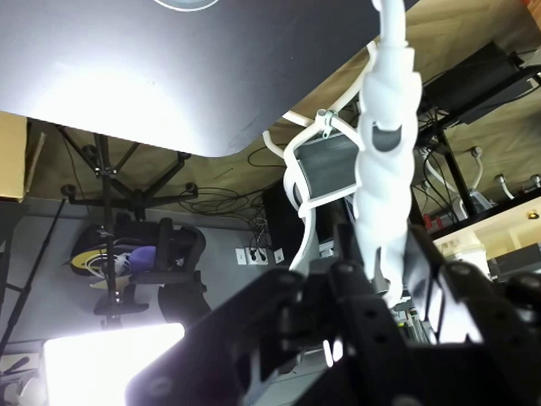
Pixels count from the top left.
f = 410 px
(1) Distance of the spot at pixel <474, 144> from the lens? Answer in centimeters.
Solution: About 260.4 cm from the camera.
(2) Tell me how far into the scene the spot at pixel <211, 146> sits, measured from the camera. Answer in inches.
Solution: It's roughly 27.9 in from the lens.
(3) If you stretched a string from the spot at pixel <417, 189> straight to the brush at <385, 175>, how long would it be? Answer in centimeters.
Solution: My estimate is 277.5 cm.
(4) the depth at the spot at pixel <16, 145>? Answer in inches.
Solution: About 60.0 in from the camera.
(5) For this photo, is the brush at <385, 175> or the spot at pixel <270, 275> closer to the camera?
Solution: It looks like the spot at pixel <270, 275> is nearer.
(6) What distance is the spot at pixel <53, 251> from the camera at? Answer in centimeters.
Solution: Close to 205.9 cm.
